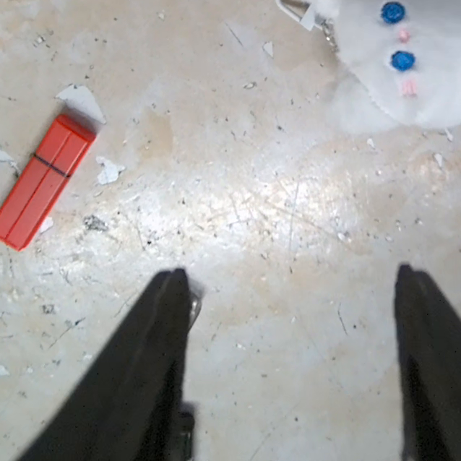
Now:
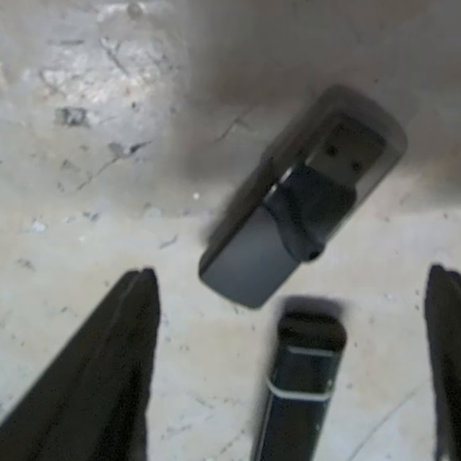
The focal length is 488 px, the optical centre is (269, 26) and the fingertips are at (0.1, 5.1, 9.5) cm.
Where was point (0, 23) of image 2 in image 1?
[15, 268]
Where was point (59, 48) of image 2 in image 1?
[41, 277]
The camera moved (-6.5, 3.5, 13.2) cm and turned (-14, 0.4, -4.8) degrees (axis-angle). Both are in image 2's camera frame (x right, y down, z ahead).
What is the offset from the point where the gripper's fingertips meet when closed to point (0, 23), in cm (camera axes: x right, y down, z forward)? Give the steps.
In image 1: (15, 268)
Lens distortion: small, but non-square pixels can throw off triangulation
Depth by eye ≈ 9.2 cm
Right of the camera = (x − centre x) × depth / focal length = (0 − 269) × 9.2 / 488 = -5.1 cm
Down from the camera = (y − centre y) × depth / focal length = (23 − 26) × 9.2 / 488 = -0.1 cm
From the fingertips = (right, down, depth) − fingertips = (-5.1, -0.1, 9.2) − (0.1, 5.1, 9.5) = (-5.2, -5.2, -0.3) cm
Would the fingertips close on that exact spot? no
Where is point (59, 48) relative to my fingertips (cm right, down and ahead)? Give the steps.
In image 1: (41, 277)
Lens distortion: small, but non-square pixels can throw off triangulation
Depth by eye ≈ 9.4 cm
Right of the camera = (x − centre x) × depth / focal length = (59 − 269) × 9.4 / 488 = -4.0 cm
Down from the camera = (y − centre y) × depth / focal length = (48 − 26) × 9.4 / 488 = 0.4 cm
From the fingertips = (right, down, depth) − fingertips = (-4.0, 0.4, 9.4) − (0.1, 5.1, 9.5) = (-4.1, -4.7, -0.1) cm
Would the fingertips close on that exact spot? no
